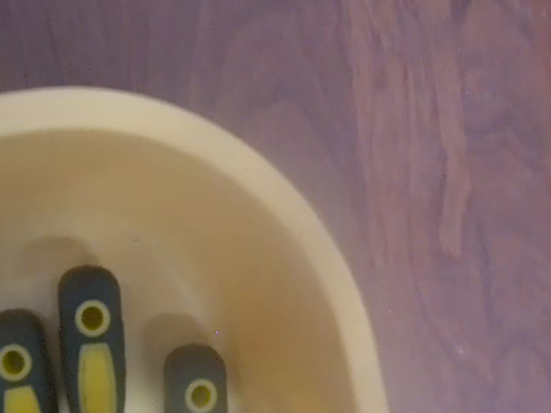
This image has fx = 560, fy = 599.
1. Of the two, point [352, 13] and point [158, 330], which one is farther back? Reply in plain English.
My answer is point [352, 13].
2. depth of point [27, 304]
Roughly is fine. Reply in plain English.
It's about 14 cm away.
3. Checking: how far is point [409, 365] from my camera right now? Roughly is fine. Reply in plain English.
Approximately 17 cm.
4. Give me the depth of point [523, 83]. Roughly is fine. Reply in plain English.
Point [523, 83] sits about 19 cm away.
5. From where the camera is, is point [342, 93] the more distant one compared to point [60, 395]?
yes
